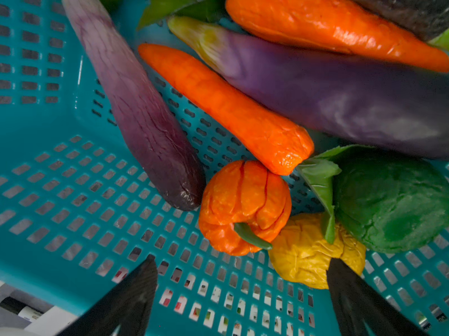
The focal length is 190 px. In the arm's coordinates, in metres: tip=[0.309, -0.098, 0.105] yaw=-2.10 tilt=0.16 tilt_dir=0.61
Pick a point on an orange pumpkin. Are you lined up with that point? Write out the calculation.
Orange pumpkin: pixel (245, 206)
Spot straight below the gripper: (247, 219)
Error right in the picture: about -0.002 m
Error up in the picture: about 0.011 m
Picture right, in the arm's axes = (cos(yaw), sin(yaw)) = (cos(-2.10), sin(-2.10)) = (-0.505, -0.863)
Picture up, in the arm's axes = (-sin(yaw), cos(yaw)) = (0.863, -0.505)
Move = error right * picture right + error up * picture up = -0.002 * (-0.505, -0.863) + 0.011 * (0.863, -0.505) = (0.011, -0.004) m
New position = tip + move = (0.309, -0.098) + (0.011, -0.004) = (0.320, -0.102) m
Length of the move = sqrt(0.011^2 + (-0.004)^2) = 0.012 m
Lined up (within 0.02 m)? 0.012 < 0.02, so yes
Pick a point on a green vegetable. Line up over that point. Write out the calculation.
Green vegetable: pixel (393, 201)
Spot straight below the gripper: (247, 219)
Error right in the picture: about 0.084 m
Error up in the picture: about 0.021 m
Picture right, in the arm's axes = (cos(yaw), sin(yaw)) = (cos(-2.10), sin(-2.10)) = (-0.505, -0.863)
Picture up, in the arm's axes = (-sin(yaw), cos(yaw)) = (0.863, -0.505)
Move = error right * picture right + error up * picture up = 0.084 * (-0.505, -0.863) + 0.021 * (0.863, -0.505) = (-0.024, -0.083) m
New position = tip + move = (0.309, -0.098) + (-0.024, -0.083) = (0.285, -0.181) m
Length of the move = sqrt((-0.024)^2 + (-0.083)^2) = 0.086 m
Lined up already (within 0.02 m)? 0.086 >= 0.02, so no
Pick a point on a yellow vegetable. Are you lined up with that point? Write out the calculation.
Yellow vegetable: pixel (304, 252)
Spot straight below the gripper: (247, 219)
Error right in the picture: about 0.042 m
Error up in the picture: about -0.031 m
Picture right, in the arm's axes = (cos(yaw), sin(yaw)) = (cos(-2.10), sin(-2.10)) = (-0.505, -0.863)
Picture up, in the arm's axes = (-sin(yaw), cos(yaw)) = (0.863, -0.505)
Move = error right * picture right + error up * picture up = 0.042 * (-0.505, -0.863) + (-0.031) * (0.863, -0.505) = (-0.048, -0.021) m
New position = tip + move = (0.309, -0.098) + (-0.048, -0.021) = (0.261, -0.119) m
Length of the move = sqrt((-0.048)^2 + (-0.021)^2) = 0.052 m
Lined up (within 0.02 m)? 0.052 >= 0.02, so no
